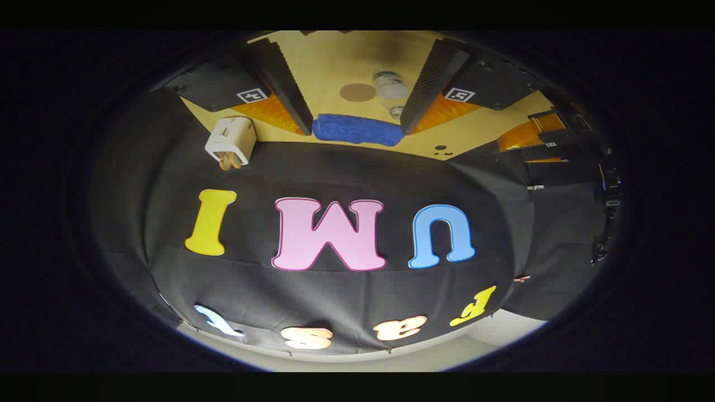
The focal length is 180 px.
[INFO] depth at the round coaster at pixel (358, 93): 0.442 m
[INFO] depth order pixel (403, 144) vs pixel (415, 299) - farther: pixel (403, 144)
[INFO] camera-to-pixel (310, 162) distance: 0.683 m
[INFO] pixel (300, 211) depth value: 0.605 m
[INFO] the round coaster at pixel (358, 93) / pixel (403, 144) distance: 0.415 m
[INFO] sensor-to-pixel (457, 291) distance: 0.630 m
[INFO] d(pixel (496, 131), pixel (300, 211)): 0.921 m
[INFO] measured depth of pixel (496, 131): 0.566 m
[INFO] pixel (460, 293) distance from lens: 0.628 m
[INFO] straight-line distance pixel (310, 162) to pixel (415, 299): 0.767 m
